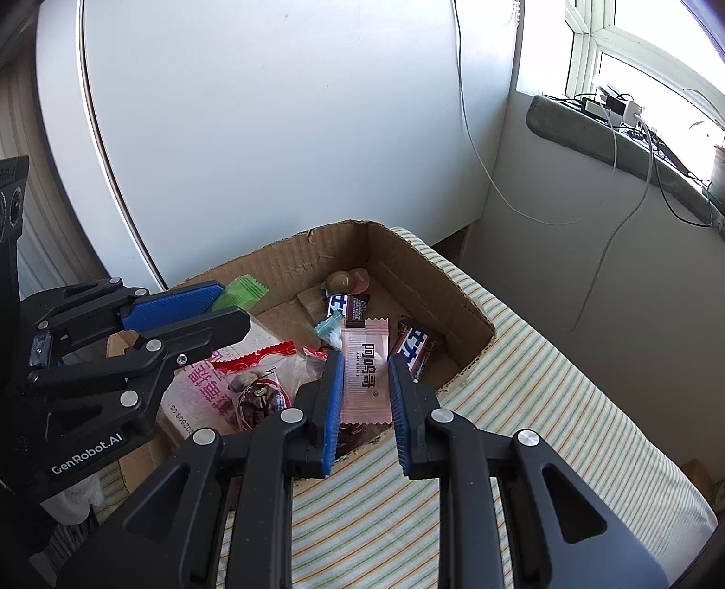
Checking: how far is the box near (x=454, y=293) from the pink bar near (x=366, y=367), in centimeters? 11.2 cm
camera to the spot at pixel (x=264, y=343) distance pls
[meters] 0.190 m
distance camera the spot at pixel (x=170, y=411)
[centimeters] 13.8 cm
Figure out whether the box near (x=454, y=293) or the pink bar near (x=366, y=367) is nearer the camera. the pink bar
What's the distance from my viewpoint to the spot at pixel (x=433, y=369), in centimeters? 21.8 cm
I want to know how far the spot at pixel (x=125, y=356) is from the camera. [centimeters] 7.6 cm
